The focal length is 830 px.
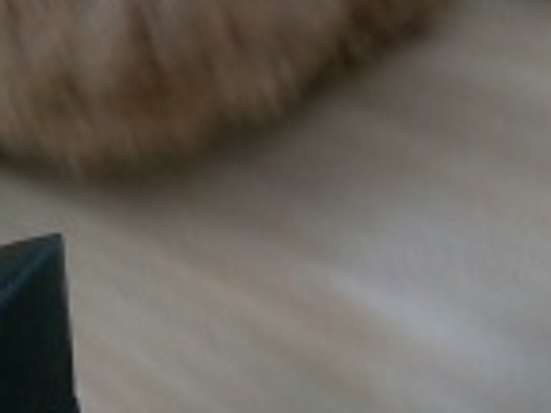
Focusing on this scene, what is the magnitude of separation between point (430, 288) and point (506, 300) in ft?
0.056

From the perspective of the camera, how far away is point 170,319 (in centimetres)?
19.1

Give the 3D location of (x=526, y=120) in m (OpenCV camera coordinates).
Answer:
(0.063, -0.022, 0.209)

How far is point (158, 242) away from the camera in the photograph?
203 millimetres

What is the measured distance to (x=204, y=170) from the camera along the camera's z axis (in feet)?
0.703

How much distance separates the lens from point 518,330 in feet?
0.578

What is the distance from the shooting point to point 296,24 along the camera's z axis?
0.187 meters

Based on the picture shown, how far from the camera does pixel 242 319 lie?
188 mm

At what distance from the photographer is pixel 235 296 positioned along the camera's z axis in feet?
0.629

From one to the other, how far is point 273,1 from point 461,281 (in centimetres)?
7.4

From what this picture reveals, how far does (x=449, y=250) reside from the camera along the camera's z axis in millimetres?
190

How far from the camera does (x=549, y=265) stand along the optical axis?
0.605 ft

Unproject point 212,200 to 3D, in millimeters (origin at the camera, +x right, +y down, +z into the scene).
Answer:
(-15, -1, 209)

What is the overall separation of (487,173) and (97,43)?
0.096 meters

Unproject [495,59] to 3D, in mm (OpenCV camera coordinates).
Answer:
(59, -39, 223)

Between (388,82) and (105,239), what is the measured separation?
0.085 m

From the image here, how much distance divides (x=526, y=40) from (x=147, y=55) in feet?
0.357

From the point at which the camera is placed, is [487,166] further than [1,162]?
No

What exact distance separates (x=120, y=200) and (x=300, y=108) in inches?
2.07
